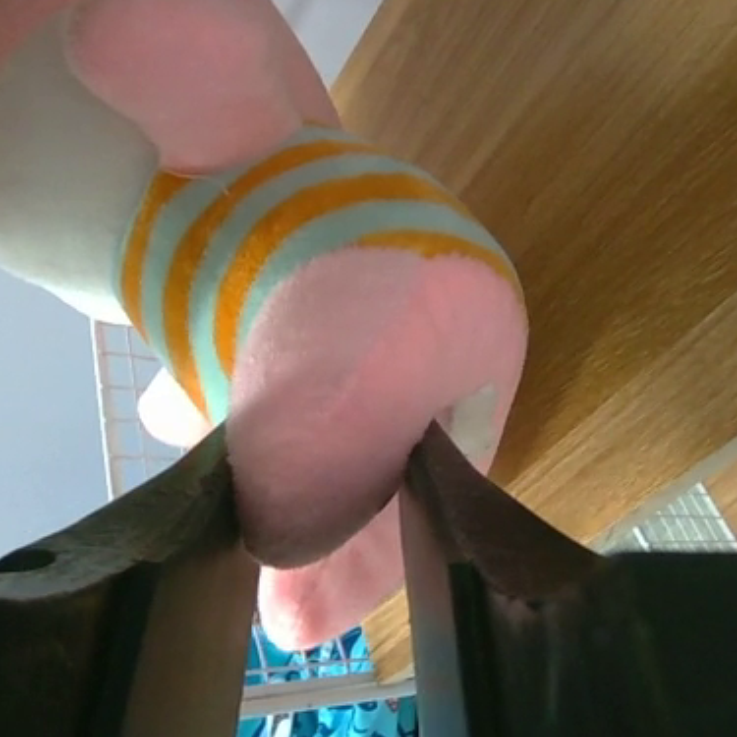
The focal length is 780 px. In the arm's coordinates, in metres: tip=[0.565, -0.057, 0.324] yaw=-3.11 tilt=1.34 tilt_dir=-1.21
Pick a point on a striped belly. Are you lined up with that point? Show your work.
Striped belly: at (217, 240)
Spot straight below the gripper: (530, 443)
Offset right in the picture ≈ 0.008 m (measured parallel to the ground, though from here the point appears left of the landing spot)
Offset up in the picture ≈ 0.028 m
Picture right, in the arm's axes = (cos(yaw), sin(yaw)) = (cos(-3.11), sin(-3.11)) = (-1.000, -0.032)
Picture up, in the arm's axes = (-sin(yaw), cos(yaw)) = (0.032, -1.000)
Move = offset right * picture right + offset up * picture up = 0.008 * (-1.000, -0.032) + 0.028 * (0.032, -1.000) = (-0.007, -0.028) m
Goal = tip + move = (0.565, -0.057) + (-0.007, -0.028) = (0.558, -0.085) m
Length of the move = sqrt((-0.007)^2 + (-0.028)^2) = 0.029 m
Lined up (within 0.02 m)? 0.029 >= 0.02, so no
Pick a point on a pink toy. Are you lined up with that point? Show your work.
Pink toy: at (146, 156)
Spot straight below the gripper: (530, 443)
Offset right in the picture ≈ -0.004 m
Offset up in the picture ≈ 0.046 m
Picture right, in the arm's axes = (cos(yaw), sin(yaw)) = (cos(-3.11), sin(-3.11)) = (-1.000, -0.032)
Picture up, in the arm's axes = (-sin(yaw), cos(yaw)) = (0.032, -1.000)
Move = offset right * picture right + offset up * picture up = -0.004 * (-1.000, -0.032) + 0.046 * (0.032, -1.000) = (0.005, -0.046) m
Goal = tip + move = (0.565, -0.057) + (0.005, -0.046) = (0.570, -0.103) m
Length of the move = sqrt(0.005^2 + (-0.046)^2) = 0.046 m
Lined up (within 0.02 m)? 0.046 >= 0.02, so no
